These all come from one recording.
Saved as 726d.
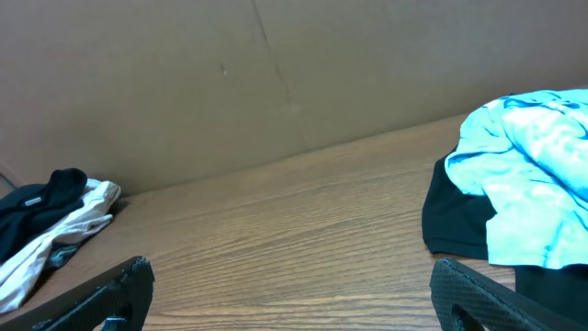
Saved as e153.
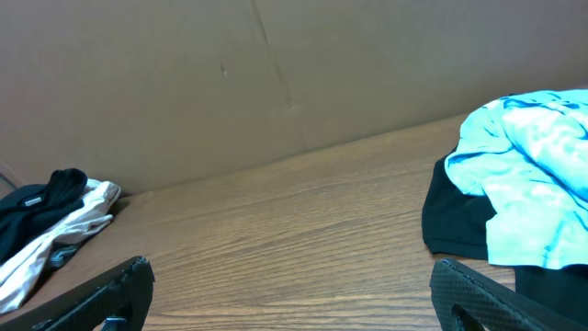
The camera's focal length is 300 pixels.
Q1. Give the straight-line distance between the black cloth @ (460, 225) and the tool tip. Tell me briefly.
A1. Estimated at 28.5cm.

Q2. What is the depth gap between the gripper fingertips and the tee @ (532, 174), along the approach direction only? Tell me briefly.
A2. 22.7cm forward.

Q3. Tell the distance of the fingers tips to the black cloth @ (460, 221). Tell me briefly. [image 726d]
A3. 28.8cm.

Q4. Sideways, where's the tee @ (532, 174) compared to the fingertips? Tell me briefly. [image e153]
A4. 26.9cm right, roughly.

